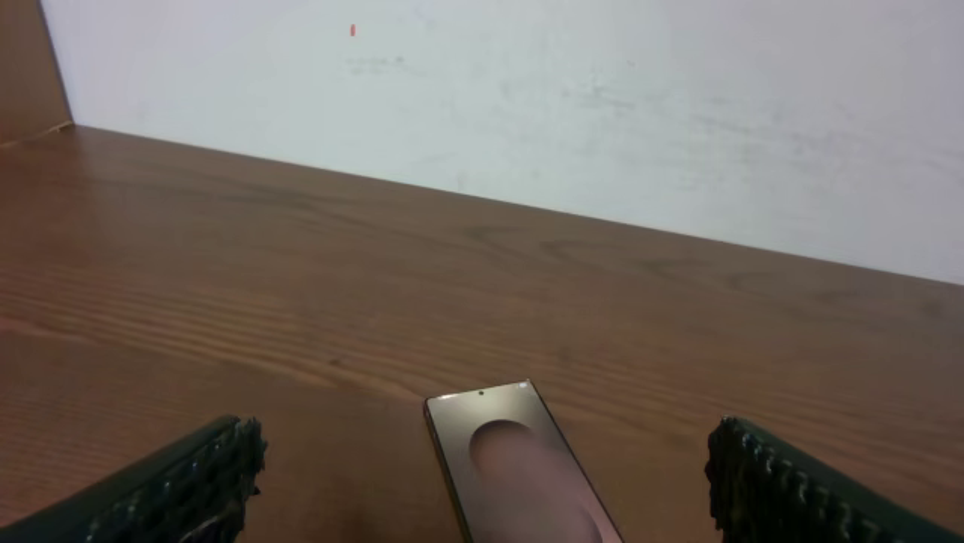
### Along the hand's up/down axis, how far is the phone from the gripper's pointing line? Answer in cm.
down by 15.8 centimeters

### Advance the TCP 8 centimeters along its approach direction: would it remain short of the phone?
yes

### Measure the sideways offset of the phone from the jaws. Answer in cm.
right by 2.0 centimeters

